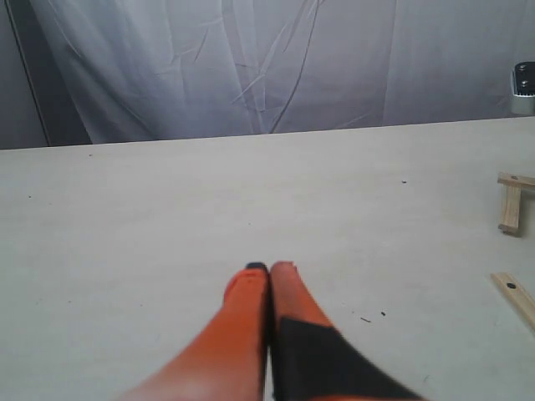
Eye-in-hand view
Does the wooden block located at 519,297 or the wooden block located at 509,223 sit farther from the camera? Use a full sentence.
Comparing the wooden block located at 509,223 and the wooden block located at 519,297, the more distant object is the wooden block located at 509,223.
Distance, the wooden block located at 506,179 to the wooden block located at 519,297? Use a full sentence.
A straight line from the wooden block located at 506,179 to the wooden block located at 519,297 would be 21.2 cm long.
